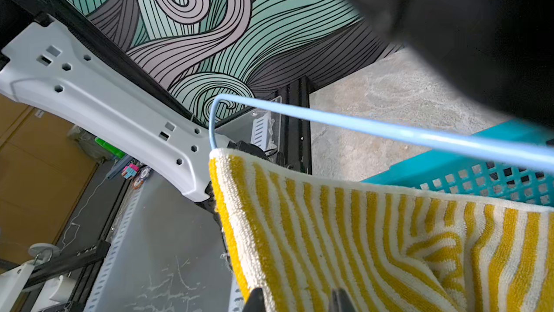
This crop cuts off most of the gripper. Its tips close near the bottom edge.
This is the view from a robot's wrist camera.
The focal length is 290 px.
jaw tip to the yellow-striped towel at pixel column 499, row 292 distance (cm): 18
fingertip plane to the teal basket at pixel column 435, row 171 (cm): 15
the teal basket sideways distance from gripper (cm; use signs: + is right): +12
